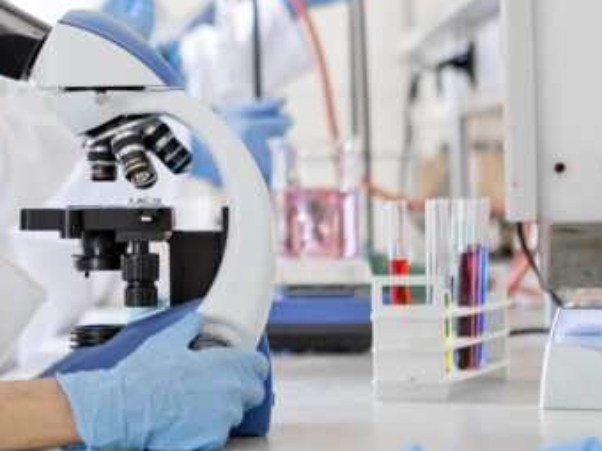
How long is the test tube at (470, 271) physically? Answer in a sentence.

I'd say 0.14 meters.

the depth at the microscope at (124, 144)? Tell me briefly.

Looks like 1.63 meters.

